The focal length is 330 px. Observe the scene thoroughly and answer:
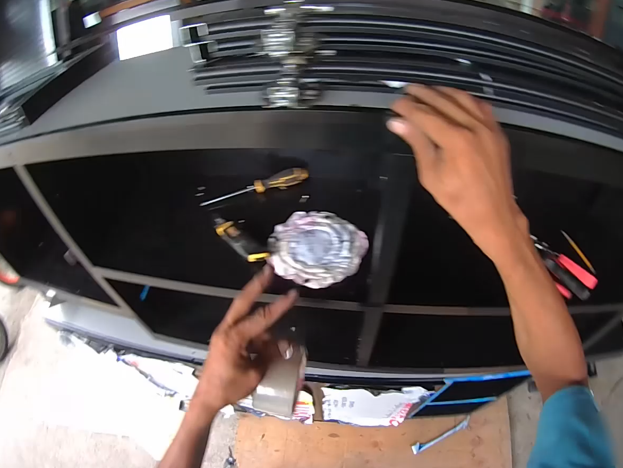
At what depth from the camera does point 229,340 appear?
0.299 m

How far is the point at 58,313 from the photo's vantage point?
958 mm

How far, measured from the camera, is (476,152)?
0.685 ft

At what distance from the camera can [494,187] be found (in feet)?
0.714

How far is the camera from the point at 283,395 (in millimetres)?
326

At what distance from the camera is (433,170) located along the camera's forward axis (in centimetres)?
23.8

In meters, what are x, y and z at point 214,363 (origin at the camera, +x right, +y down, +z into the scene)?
(-0.096, 0.128, 0.295)

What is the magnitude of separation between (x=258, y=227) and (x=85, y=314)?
74.8 centimetres

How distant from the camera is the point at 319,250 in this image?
56.2 centimetres

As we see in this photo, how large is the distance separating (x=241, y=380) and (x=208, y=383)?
1.36 inches

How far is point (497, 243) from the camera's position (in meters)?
0.231

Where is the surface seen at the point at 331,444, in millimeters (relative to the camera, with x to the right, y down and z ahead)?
(84, 907, 1195)

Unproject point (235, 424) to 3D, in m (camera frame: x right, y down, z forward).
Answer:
(-0.342, 0.852, 1.252)

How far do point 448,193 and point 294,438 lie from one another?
1.355m

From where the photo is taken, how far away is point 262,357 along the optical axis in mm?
328
